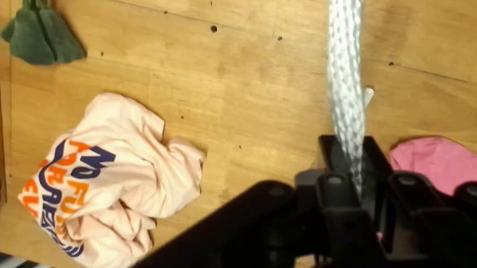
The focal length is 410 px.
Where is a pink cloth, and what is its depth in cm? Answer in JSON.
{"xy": [115, 179], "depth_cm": 55.5}
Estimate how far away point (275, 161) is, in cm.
59.1
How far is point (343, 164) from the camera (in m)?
0.142
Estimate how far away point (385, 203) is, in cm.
13.3
